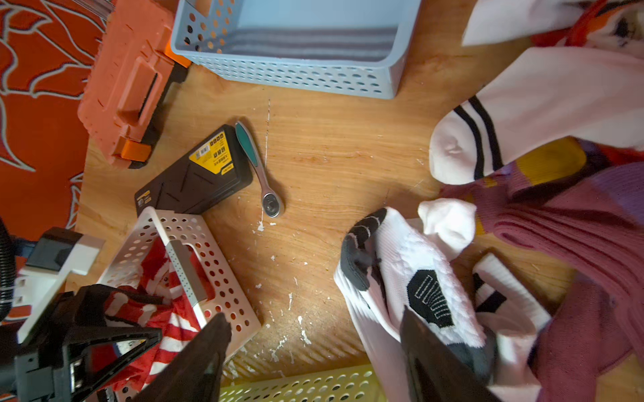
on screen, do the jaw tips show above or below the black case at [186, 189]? Below.
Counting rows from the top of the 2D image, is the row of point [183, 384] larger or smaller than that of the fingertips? Larger.
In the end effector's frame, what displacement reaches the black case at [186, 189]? Left: 20.6 cm; down: 6.3 cm; forward: 26.0 cm.
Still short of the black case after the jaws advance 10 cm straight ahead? Yes.
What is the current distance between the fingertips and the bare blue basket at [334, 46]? Around 29.6 cm.
